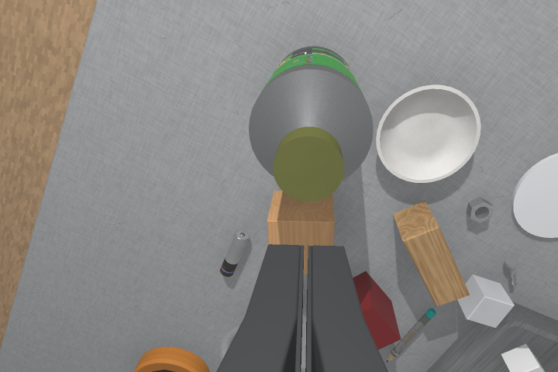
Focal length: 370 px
Q: How far must the jaws travel forward to reach the level of the nut @ <483, 213>? I need it in centimetres.
A: 21.9 centimeters
Q: Depth of the block @ <430, 253> from the viewer? I need it in centimetres.
A: 31.0 centimeters
Q: How far off are the gripper fingertips from the cube @ <301, 222>? I need it in centimetres.
A: 19.8 centimeters
Q: Relative to the gripper, where exactly is the cube @ <485, 301>: left/right, above/below, ahead/behind? I need it in centimetres.
A: right by 16.9 centimeters; down by 19.4 centimeters; forward by 19.0 centimeters
